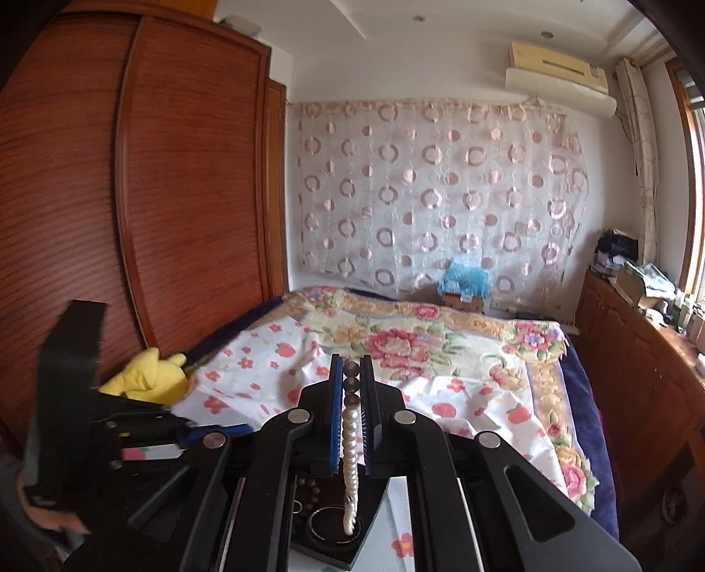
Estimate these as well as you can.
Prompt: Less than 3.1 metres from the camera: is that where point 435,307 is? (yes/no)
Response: Yes

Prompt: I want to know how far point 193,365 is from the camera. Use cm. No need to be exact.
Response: Estimated at 80 centimetres.

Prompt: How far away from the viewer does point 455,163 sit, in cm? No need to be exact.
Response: I'd estimate 161 centimetres.

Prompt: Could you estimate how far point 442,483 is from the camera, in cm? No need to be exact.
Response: Point 442,483 sits about 5 centimetres away.

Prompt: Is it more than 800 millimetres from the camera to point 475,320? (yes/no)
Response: Yes

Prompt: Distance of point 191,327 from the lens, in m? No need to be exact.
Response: Roughly 0.94 metres from the viewpoint.

